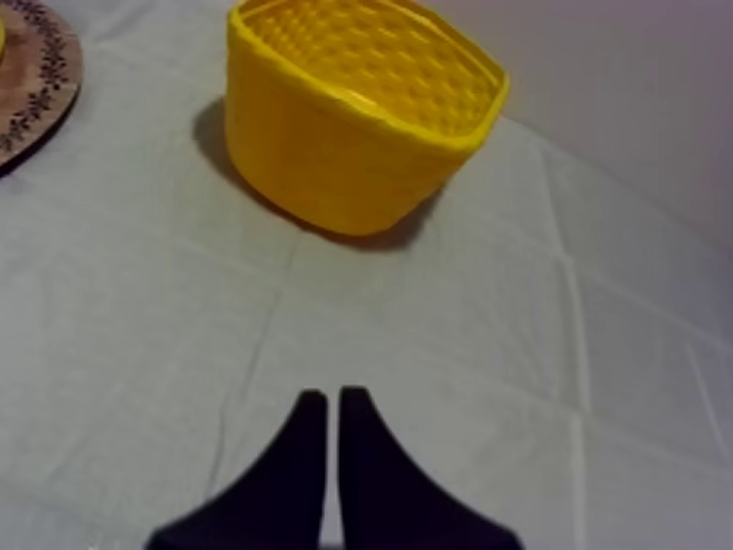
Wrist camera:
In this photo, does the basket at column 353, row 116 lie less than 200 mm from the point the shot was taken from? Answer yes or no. No.
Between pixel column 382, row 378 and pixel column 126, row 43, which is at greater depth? pixel column 126, row 43
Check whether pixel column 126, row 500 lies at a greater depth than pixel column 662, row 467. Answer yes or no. No.
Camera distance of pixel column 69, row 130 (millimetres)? 350
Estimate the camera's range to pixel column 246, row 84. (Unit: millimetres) 317
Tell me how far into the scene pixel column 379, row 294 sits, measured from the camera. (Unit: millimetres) 360
